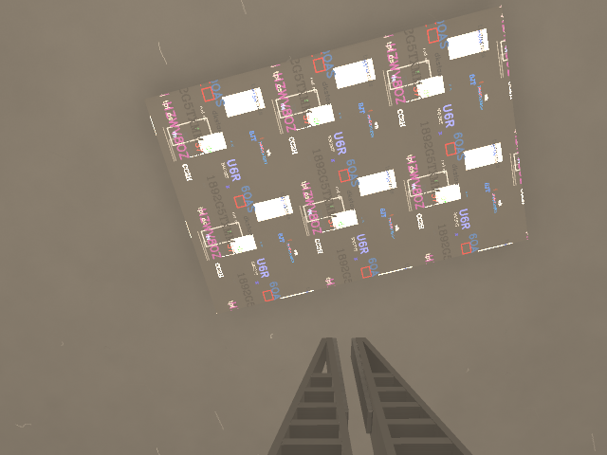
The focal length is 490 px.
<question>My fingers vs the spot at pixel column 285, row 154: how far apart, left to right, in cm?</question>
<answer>left 1.7cm</answer>
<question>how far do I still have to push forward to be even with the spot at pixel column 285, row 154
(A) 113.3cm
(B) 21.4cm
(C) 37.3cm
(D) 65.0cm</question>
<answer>(B) 21.4cm</answer>
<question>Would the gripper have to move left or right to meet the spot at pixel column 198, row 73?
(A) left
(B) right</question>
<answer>(A) left</answer>
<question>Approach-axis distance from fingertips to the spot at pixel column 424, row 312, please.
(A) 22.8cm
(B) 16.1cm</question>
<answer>(A) 22.8cm</answer>
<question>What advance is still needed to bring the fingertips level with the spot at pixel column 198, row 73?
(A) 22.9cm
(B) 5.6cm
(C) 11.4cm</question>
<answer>(A) 22.9cm</answer>
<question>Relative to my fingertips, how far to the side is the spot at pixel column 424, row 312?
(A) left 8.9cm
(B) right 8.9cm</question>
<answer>(B) right 8.9cm</answer>
